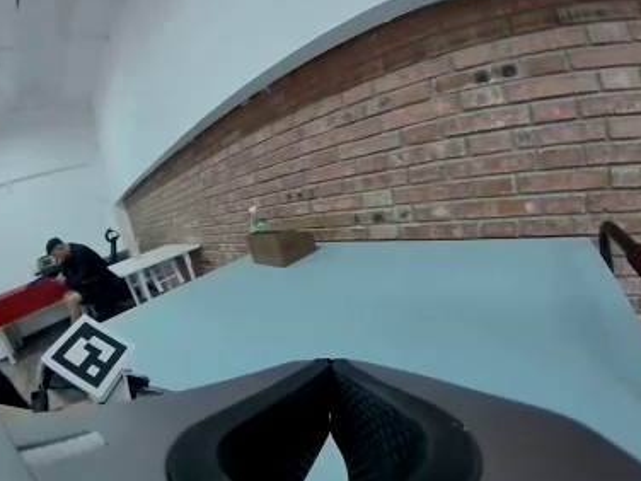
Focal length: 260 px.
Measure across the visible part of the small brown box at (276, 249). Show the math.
Actual span ≈ 23.3 cm
Endpoints: (249, 249), (314, 249)
Apparent span = 314 - 249 = 65 px
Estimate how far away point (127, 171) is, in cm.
213.9
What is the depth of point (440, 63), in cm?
59.1
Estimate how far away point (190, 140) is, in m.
1.382
